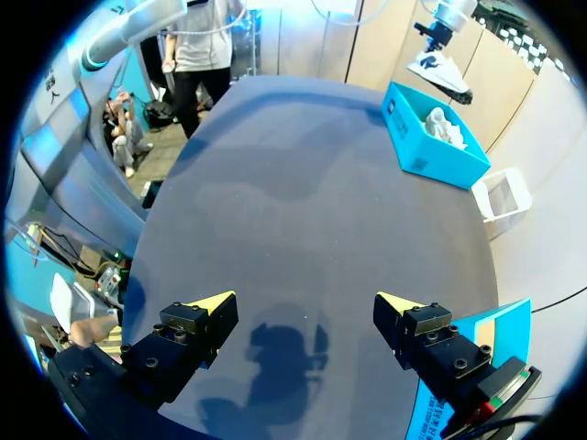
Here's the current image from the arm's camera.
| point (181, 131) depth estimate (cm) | 162 |
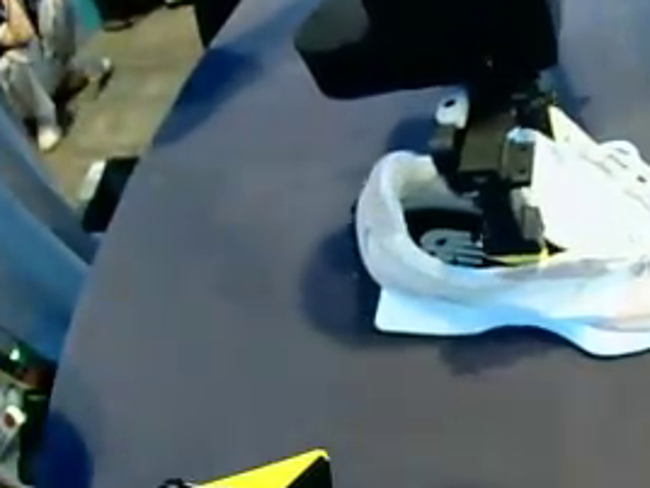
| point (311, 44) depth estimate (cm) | 21 |
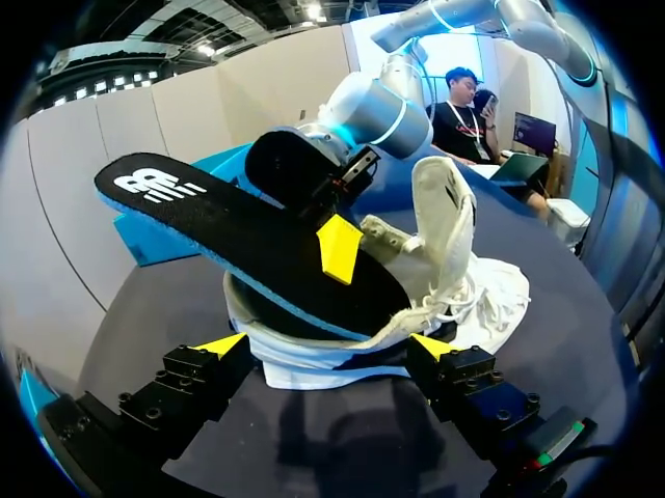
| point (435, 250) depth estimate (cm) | 14 |
